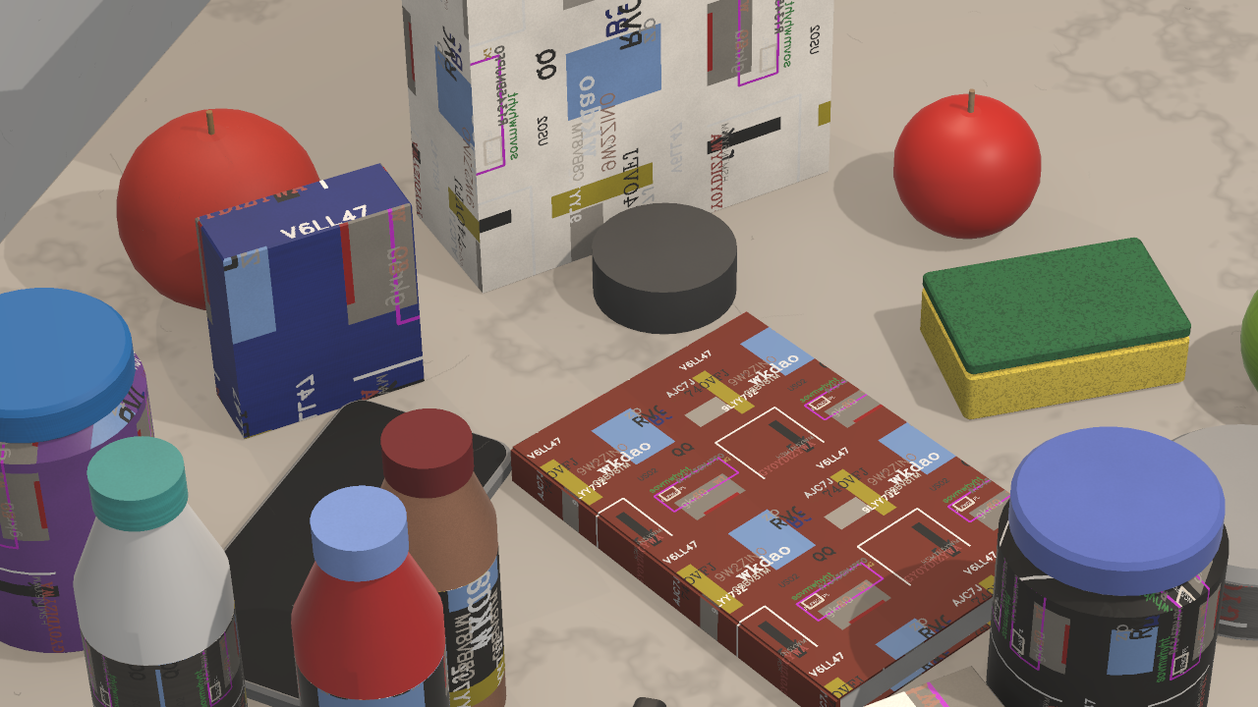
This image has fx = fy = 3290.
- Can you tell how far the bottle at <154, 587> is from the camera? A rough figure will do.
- 1026 millimeters
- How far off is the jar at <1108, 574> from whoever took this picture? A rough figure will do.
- 1063 millimeters
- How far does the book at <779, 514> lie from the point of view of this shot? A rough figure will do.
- 1199 millimeters
